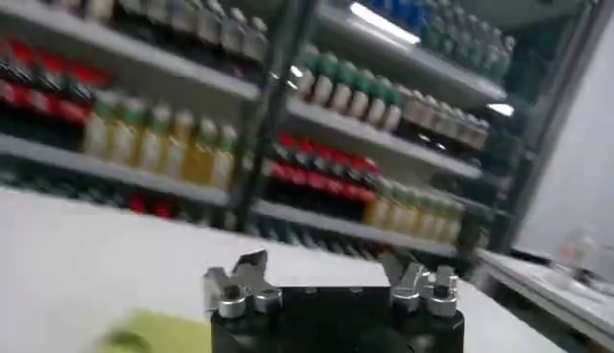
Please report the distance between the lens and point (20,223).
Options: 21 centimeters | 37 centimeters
37 centimeters
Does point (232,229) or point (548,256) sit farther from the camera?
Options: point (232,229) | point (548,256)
point (548,256)
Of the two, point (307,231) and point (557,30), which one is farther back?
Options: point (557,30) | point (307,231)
point (557,30)
